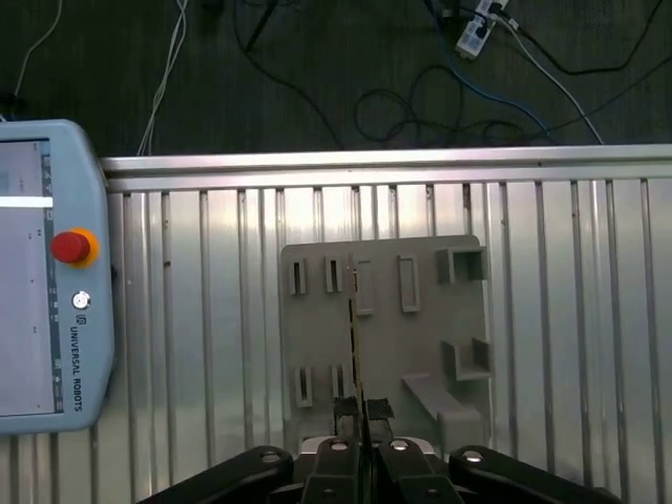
1. Tell me the distance from the camera to the slatted table at [588, 316]. I need it in centimetres.
44.4 centimetres
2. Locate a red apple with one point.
no red apple in view
3. At what distance from the camera does the grey tray appear, in centimetres?
42.8 centimetres
4. Compute the norm of the vector from point [553, 64] to point [658, 105]. I need it in centimetres.
37.1 centimetres
